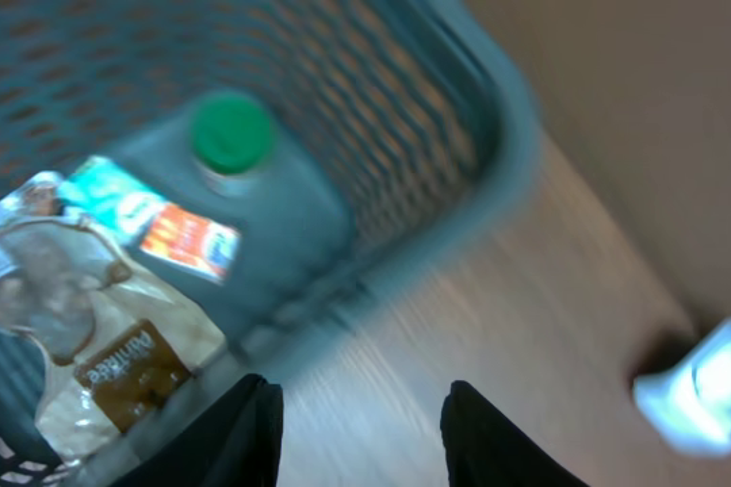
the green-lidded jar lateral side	left
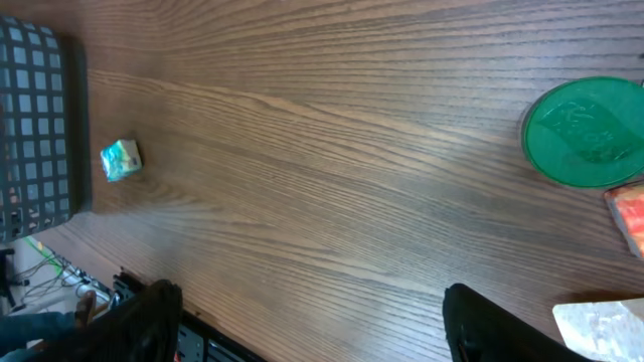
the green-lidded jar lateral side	right
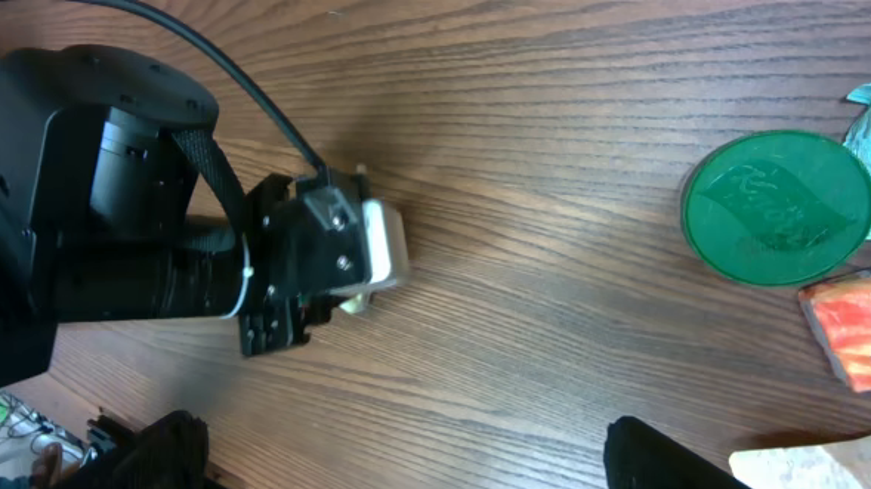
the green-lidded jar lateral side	right
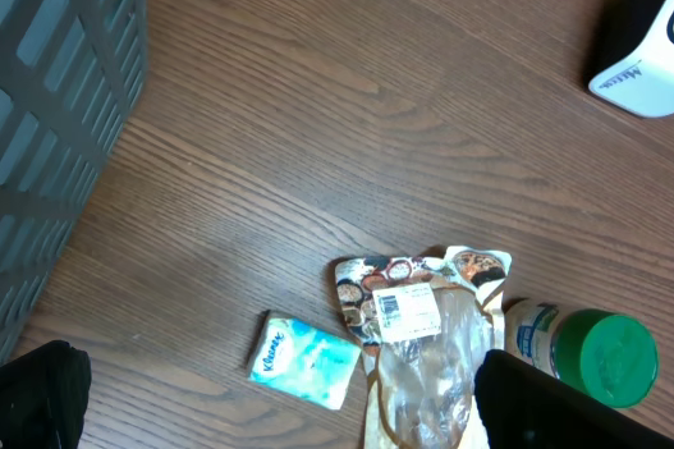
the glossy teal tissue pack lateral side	right
